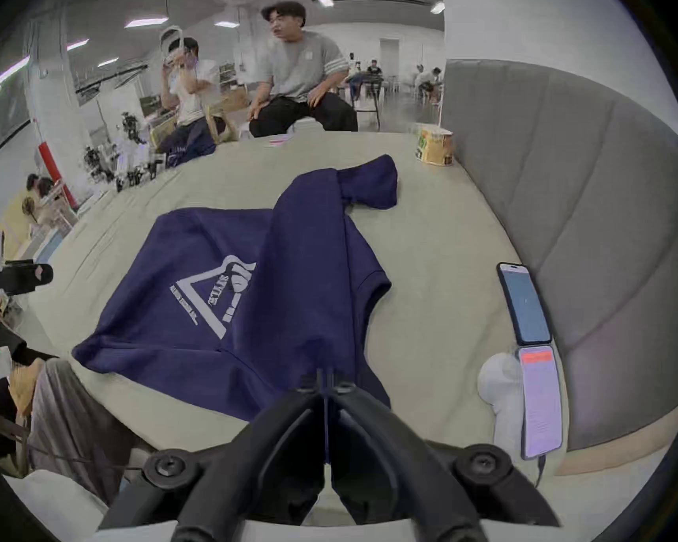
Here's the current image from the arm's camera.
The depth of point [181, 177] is 27.0 inches.
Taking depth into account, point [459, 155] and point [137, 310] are 38.2 inches apart.
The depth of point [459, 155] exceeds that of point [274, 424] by 22.6 inches.
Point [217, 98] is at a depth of 39.4 inches.
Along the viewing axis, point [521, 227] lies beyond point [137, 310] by 2.1 inches.
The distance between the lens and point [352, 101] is 95.6 inches.
